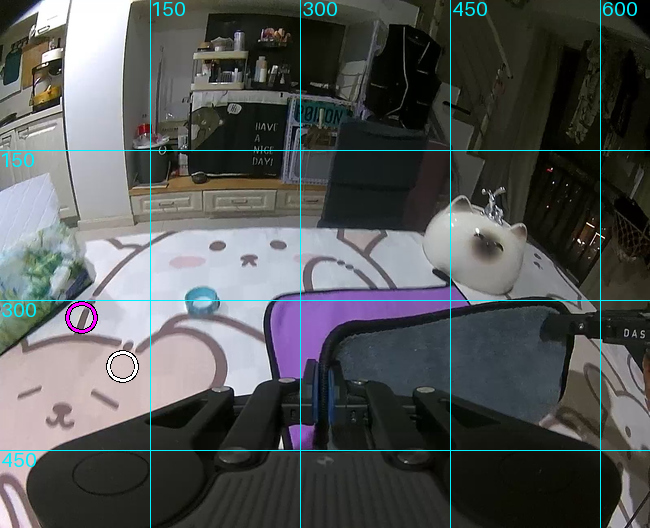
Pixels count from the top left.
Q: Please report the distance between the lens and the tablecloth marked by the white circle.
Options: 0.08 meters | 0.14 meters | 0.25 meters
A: 0.25 meters
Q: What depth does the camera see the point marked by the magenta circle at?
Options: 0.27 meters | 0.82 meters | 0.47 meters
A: 0.27 meters
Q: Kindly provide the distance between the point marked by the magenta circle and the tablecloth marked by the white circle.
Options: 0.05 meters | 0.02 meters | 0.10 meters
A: 0.10 meters
